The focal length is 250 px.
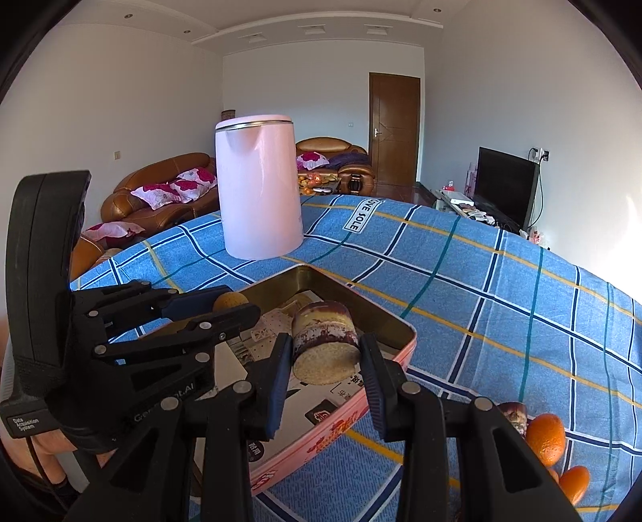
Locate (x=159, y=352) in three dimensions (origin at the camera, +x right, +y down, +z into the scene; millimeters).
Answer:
(-78, 36, 94)

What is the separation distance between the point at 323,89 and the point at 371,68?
3.018 feet

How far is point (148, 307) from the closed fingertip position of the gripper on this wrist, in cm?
11.9

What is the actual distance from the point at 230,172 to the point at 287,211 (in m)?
0.106

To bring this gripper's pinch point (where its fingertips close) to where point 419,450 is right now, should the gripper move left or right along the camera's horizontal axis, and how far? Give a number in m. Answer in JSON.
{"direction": "right", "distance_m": 0.024}

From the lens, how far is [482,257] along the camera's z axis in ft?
0.997

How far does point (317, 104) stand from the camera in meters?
3.351

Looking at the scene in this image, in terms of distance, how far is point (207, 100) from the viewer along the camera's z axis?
115.81 inches

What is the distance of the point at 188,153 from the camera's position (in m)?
2.912

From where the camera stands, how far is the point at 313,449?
129 millimetres

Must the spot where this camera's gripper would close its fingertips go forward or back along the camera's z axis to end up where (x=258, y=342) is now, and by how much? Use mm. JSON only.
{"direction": "forward", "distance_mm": 100}

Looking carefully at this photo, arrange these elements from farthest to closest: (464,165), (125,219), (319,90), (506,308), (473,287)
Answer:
(319,90)
(464,165)
(125,219)
(473,287)
(506,308)

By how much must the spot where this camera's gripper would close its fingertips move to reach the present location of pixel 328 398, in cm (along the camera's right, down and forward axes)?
(0.3, 6.0, 4.9)

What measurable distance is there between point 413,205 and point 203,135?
4.023 metres

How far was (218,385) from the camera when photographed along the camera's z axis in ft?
0.607

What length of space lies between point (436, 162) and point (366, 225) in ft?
11.440

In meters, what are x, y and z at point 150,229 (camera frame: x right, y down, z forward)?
(-1.335, -0.360, 1.533)

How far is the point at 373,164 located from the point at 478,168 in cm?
255.8

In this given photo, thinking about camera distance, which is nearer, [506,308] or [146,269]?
[506,308]

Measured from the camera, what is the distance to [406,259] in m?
0.344

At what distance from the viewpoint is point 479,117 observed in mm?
1662

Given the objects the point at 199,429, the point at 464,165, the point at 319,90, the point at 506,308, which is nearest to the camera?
the point at 199,429

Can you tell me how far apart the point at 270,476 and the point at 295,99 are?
445.7cm

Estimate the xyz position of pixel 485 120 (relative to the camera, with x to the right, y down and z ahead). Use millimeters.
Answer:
(1494, -1445, 1565)

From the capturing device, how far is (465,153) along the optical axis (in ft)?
6.990

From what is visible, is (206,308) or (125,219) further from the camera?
(125,219)

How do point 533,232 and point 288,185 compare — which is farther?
point 533,232
